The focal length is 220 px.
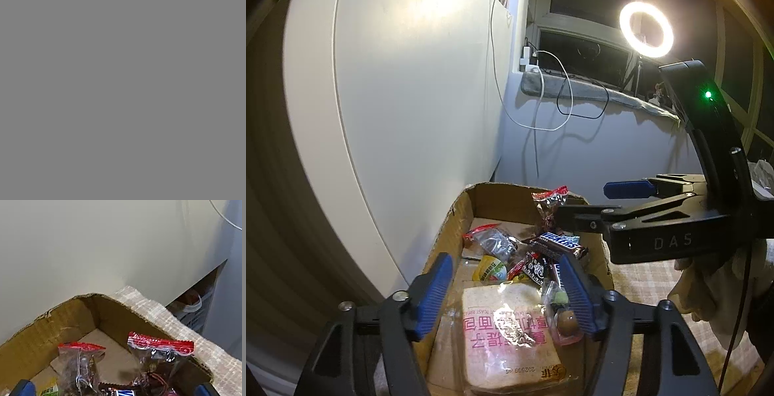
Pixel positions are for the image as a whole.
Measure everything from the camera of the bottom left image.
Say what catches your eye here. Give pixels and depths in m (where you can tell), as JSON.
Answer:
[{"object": "red-sealed nut packet", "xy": [159, 367], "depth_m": 0.179}, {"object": "cardboard box", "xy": [54, 327], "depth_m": 0.238}, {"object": "checked cloth", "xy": [239, 385], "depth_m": 0.206}, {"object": "white curved panel", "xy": [40, 204], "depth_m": 0.205}, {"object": "red-topped clear packet", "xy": [81, 367]}]

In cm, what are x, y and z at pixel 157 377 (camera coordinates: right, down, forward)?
(3.1, 6.6, 17.6)

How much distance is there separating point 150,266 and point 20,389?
0.322 m

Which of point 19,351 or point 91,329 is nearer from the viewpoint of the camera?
point 19,351

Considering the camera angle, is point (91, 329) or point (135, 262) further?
point (135, 262)

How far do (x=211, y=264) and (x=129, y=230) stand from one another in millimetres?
332

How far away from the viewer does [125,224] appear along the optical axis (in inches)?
11.66

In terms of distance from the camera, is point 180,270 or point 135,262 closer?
point 135,262

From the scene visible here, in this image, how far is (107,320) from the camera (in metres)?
0.259

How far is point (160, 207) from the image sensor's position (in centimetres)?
32.3

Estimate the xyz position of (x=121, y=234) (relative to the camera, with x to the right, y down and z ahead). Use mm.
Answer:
(1, -90, 302)

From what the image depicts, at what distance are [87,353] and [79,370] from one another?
0.024m

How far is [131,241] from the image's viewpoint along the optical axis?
0.321m

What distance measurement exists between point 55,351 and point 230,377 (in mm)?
204

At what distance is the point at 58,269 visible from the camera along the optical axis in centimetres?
26.1

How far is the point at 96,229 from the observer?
0.269m

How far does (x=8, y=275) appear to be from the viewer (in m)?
0.217

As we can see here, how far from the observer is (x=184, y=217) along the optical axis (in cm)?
37.8
